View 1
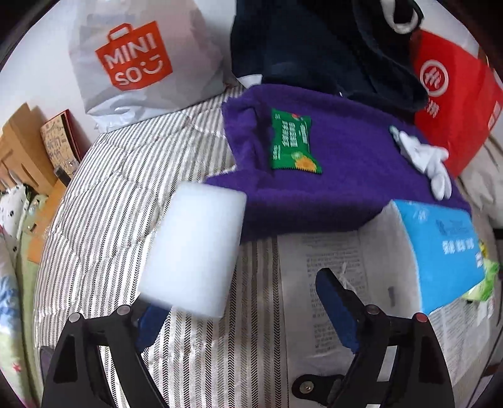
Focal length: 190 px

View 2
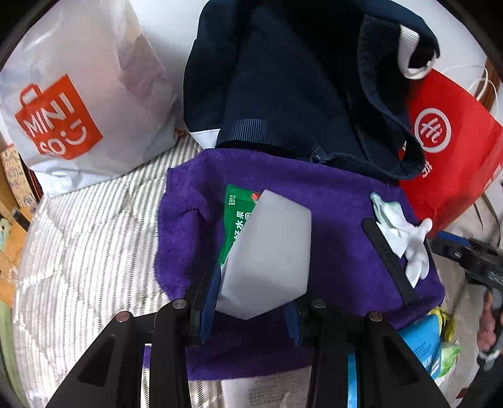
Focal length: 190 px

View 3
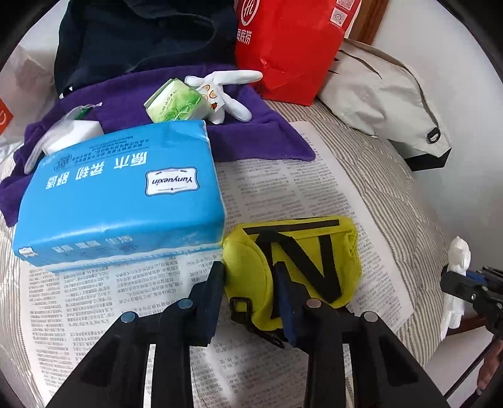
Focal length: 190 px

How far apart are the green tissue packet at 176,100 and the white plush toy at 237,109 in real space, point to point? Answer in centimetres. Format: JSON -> {"answer_cm": 6.9}
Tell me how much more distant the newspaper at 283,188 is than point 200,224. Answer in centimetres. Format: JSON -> {"answer_cm": 8.7}
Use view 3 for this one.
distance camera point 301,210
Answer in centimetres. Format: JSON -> {"answer_cm": 17.0}
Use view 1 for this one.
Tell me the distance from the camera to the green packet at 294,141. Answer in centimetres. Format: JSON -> {"answer_cm": 20.0}
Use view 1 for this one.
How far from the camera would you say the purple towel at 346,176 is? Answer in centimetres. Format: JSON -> {"answer_cm": 18.7}
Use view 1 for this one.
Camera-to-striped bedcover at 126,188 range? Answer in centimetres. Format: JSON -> {"answer_cm": 17.9}
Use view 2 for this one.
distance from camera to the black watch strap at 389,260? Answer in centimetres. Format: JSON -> {"answer_cm": 20.3}
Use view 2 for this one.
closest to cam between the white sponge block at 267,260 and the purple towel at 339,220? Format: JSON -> {"answer": "white sponge block"}
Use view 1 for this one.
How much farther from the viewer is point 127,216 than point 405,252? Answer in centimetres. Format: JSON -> {"answer_cm": 6.6}
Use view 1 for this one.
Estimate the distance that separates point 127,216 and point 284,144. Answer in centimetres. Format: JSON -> {"answer_cm": 18.0}
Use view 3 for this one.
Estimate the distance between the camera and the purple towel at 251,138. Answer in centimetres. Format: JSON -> {"answer_cm": 16.9}
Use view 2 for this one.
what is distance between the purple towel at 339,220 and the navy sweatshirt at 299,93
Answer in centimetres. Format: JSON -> {"answer_cm": 18.5}
